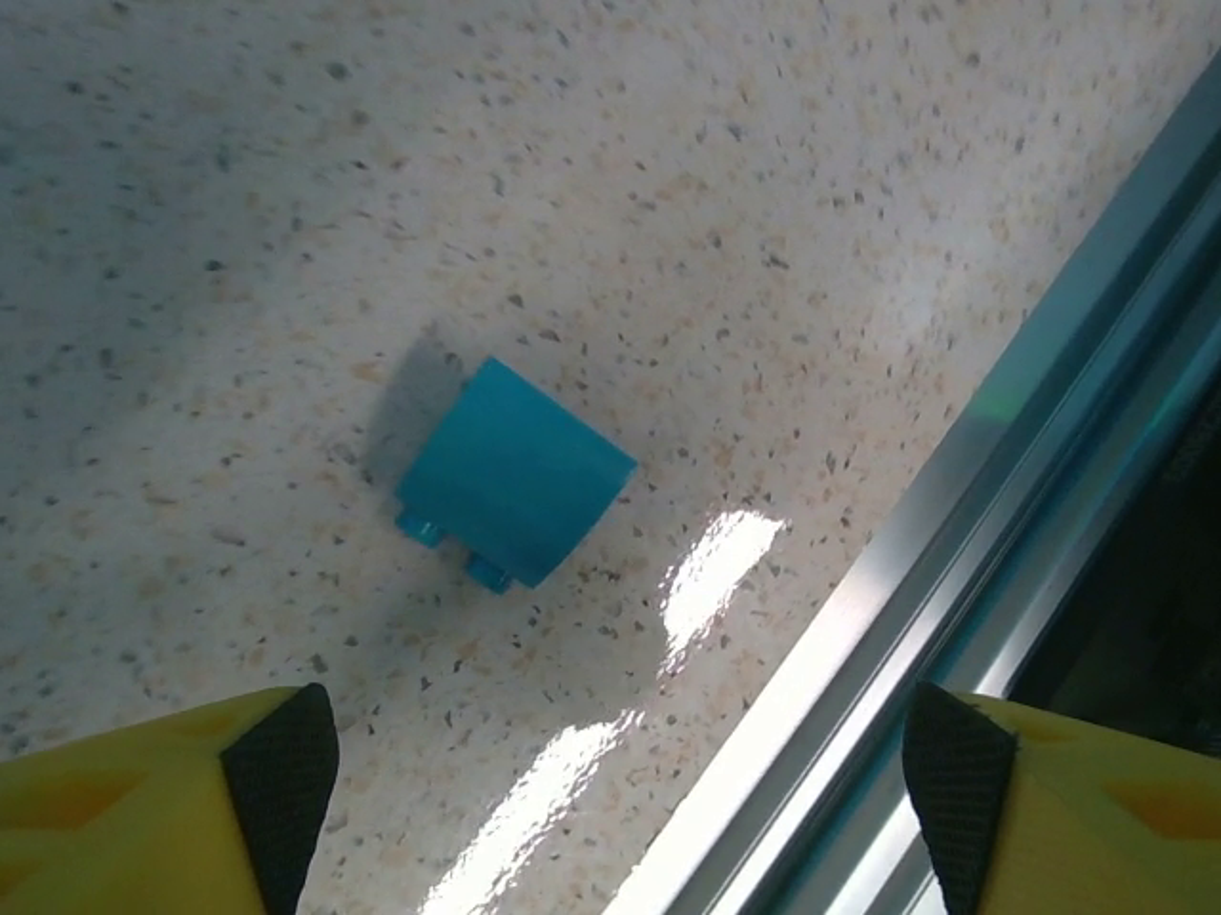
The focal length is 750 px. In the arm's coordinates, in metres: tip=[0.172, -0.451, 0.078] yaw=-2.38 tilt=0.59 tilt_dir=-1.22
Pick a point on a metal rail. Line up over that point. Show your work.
Metal rail: at (916, 570)
Going straight down, the gripper lands at: (545, 639)
Offset right in the image ≈ 0.087 m
Offset up in the image ≈ 0.012 m
Image right, in the arm's axes = (cos(yaw), sin(yaw)) = (cos(-2.38), sin(-2.38)) = (-0.724, -0.690)
Image up, in the arm's axes = (-sin(yaw), cos(yaw)) = (0.690, -0.724)
Move = offset right × image right + offset up × image up = 0.087 × (-0.724, -0.690) + 0.012 × (0.690, -0.724) = (-0.055, -0.069) m
Target = tip + move = (0.172, -0.451) + (-0.055, -0.069) = (0.117, -0.520) m
Length of the move = √((-0.055)² + (-0.069)²) = 0.088 m
Lined up already (within 0.02 m)? 0.088 ≥ 0.02, so no
